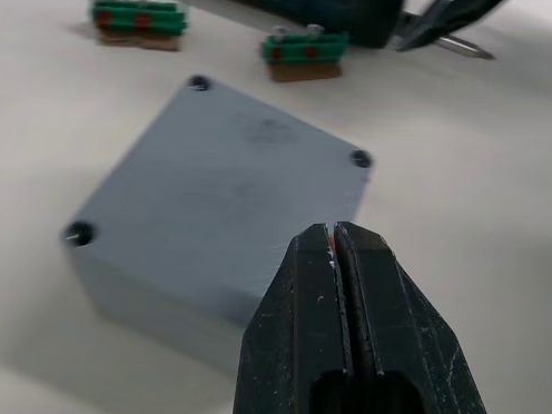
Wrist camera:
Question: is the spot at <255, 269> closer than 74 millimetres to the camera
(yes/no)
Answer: no

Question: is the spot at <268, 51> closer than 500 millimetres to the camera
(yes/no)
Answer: yes

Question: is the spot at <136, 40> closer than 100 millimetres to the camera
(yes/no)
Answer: no

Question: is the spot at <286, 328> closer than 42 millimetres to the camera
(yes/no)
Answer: no

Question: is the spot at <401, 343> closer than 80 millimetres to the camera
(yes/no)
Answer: yes

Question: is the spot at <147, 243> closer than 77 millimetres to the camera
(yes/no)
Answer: no

